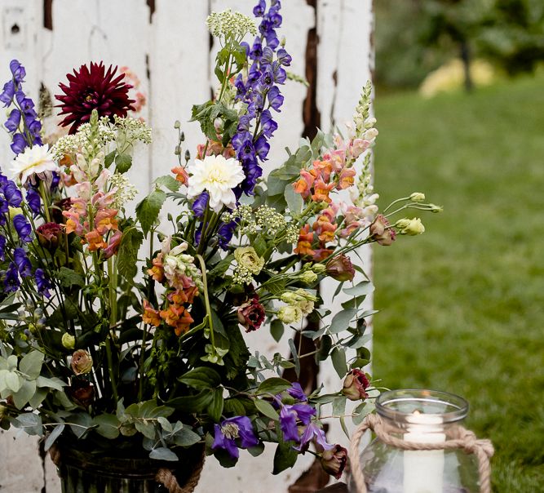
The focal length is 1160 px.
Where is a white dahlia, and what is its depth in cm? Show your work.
Position in the image: (215, 179)
Edges: (188, 170), (238, 184)
Size in pixels = sqrt((238 - 188)^2 + (184 - 170)^2) = 52 px
Physical size: about 7.2 cm
Depth = focal length * physical size / size in pixels = 1160 * 7.2 / 52 = 160.6 cm
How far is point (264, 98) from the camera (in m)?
1.72
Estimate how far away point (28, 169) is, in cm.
166.3
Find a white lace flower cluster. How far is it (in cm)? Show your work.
Position in the image: (262, 222)
Edges: (224, 213), (298, 231)
Size in pixels = sqrt((298 - 224)^2 + (231 - 213)^2) = 76 px
Physical size: about 11.1 cm
Depth = focal length * physical size / size in pixels = 1160 * 11.1 / 76 = 169.4 cm
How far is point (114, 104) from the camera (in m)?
1.71
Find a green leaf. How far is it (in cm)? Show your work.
Position in the image: (129, 254)
Edges: (129, 282), (133, 228)
Size in pixels = sqrt((133 - 129)^2 + (282 - 228)^2) = 54 px
Physical size: about 8.2 cm
Depth = focal length * physical size / size in pixels = 1160 * 8.2 / 54 = 176.1 cm
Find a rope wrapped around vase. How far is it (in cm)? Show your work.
Position in the image: (451, 444)
Edges: (350, 442), (492, 454)
Size in pixels = sqrt((492 - 350)^2 + (454 - 442)^2) = 143 px
Physical size: about 20.5 cm
Depth = focal length * physical size / size in pixels = 1160 * 20.5 / 143 = 166.3 cm
